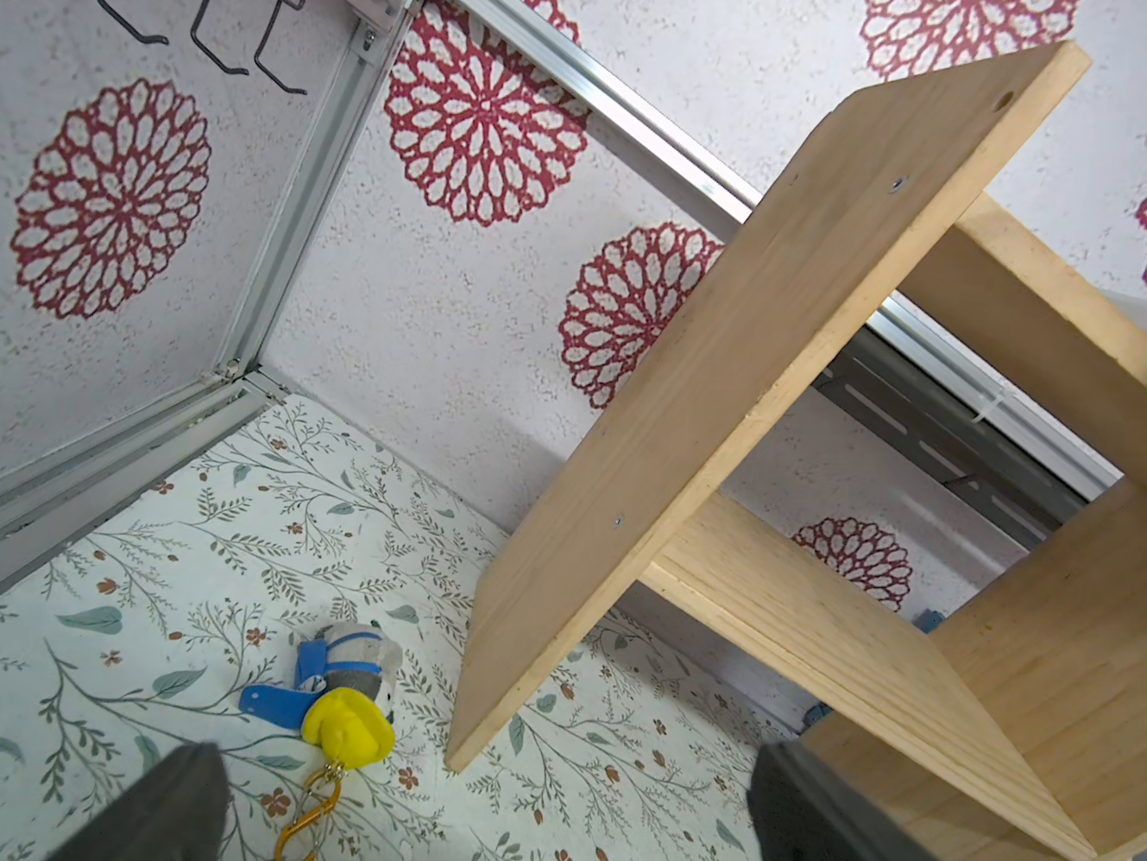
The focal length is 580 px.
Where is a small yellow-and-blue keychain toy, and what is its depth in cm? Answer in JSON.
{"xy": [334, 703], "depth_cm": 35.9}
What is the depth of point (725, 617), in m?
0.35
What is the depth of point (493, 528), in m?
0.68
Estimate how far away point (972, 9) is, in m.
0.51
